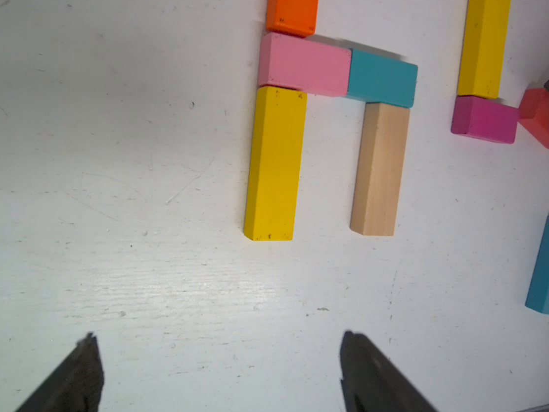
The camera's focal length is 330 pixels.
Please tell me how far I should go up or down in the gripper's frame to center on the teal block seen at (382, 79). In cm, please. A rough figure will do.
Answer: Up: 3 cm.
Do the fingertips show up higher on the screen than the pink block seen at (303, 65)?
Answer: No.
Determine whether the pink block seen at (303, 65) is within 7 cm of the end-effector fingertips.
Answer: No.
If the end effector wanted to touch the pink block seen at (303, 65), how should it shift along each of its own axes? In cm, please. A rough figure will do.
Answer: Right: 5 cm / up: 5 cm / forward: 14 cm.
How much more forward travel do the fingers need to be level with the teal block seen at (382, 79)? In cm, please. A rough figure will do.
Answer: 16 cm.
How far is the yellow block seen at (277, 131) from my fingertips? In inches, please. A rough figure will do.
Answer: 5 in.
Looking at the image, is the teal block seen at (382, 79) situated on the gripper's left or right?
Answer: Right.
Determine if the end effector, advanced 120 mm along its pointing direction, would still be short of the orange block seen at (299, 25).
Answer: Yes.
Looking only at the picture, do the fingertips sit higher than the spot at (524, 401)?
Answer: Yes.
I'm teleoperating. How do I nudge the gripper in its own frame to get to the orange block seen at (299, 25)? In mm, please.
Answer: Right: 44 mm / up: 67 mm / forward: 153 mm.
